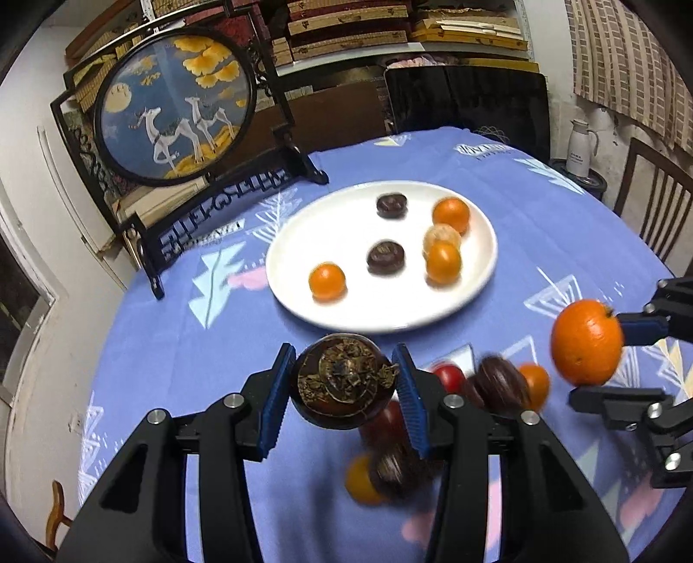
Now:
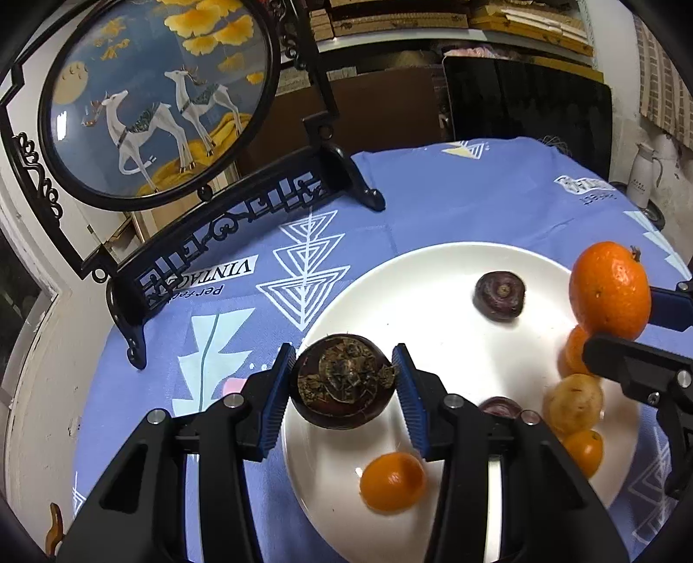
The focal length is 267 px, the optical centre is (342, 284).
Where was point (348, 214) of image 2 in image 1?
[304, 189]
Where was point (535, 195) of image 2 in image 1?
[435, 160]
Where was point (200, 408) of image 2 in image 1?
[211, 297]
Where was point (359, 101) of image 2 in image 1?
[316, 115]
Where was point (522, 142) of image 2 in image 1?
[441, 130]
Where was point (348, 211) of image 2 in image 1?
[304, 187]
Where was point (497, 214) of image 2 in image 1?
[403, 174]
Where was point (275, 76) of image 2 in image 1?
[254, 100]
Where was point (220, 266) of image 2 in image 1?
[218, 229]
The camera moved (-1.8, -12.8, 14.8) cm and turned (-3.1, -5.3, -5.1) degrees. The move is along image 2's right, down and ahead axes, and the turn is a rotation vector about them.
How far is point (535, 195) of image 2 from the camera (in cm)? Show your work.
Same point in image 1: (435, 160)
Lens distortion: too large to triangulate
Depth: about 28.0 cm
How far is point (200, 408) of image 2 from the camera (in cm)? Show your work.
Same point in image 1: (211, 297)
Lens distortion: too large to triangulate
Depth: about 19.9 cm
